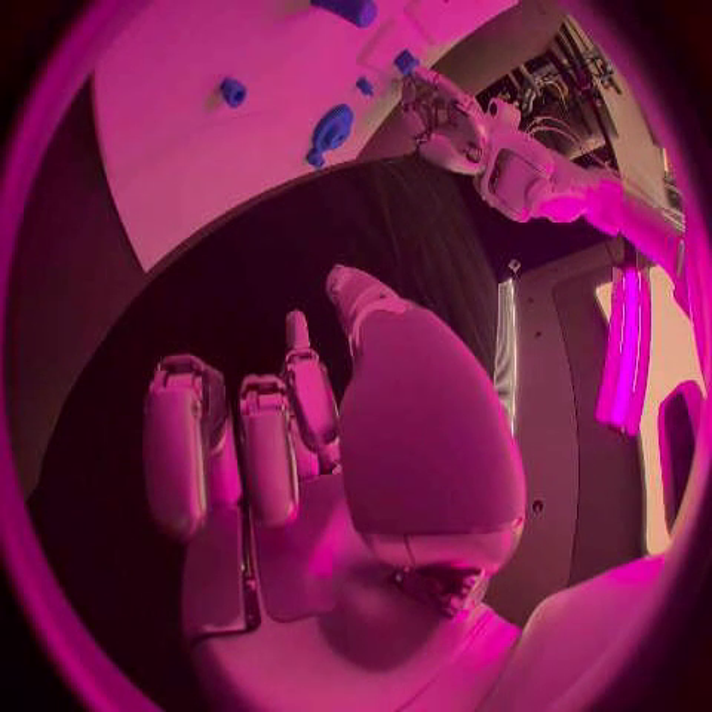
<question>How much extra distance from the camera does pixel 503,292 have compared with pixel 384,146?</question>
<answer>about 68.9 in</answer>
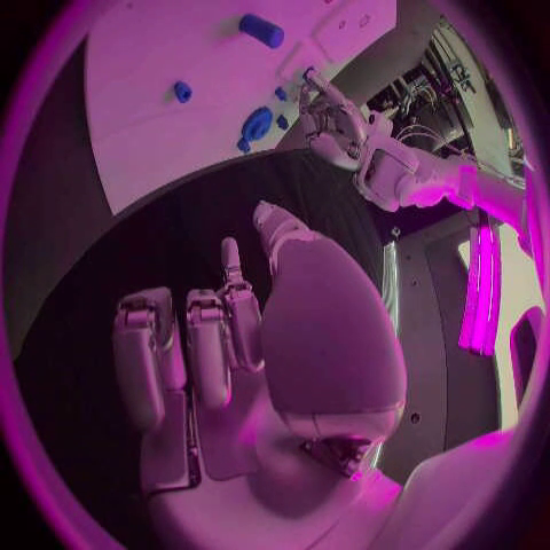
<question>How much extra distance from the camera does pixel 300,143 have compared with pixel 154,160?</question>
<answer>about 13.6 in</answer>
